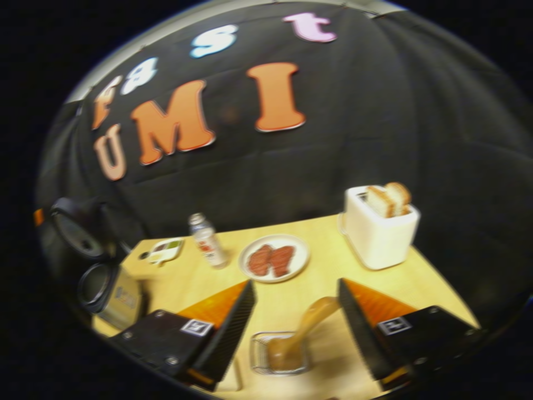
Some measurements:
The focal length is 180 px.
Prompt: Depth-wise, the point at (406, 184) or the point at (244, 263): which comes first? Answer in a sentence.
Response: Pretty sure it's the point at (244, 263).

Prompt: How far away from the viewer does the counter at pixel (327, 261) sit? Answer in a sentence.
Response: Its depth is about 17.0 inches.

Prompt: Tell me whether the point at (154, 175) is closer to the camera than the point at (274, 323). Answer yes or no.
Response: no

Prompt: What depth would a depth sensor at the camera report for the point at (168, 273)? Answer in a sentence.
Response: It's roughly 20.1 inches from the lens.

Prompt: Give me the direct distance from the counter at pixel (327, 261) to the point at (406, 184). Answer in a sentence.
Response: The distance is about 22.5 inches.

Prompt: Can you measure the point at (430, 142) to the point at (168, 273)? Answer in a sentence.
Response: I get 45.7 inches.

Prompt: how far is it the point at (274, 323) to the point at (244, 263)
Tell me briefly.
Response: Just about 8.9 inches.

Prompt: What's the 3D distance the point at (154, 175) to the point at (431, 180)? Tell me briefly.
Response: About 46.5 inches, straight-line.

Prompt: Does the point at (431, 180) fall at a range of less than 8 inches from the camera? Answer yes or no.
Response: no

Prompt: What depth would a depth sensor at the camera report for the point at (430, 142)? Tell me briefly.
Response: 17.7 inches or so.

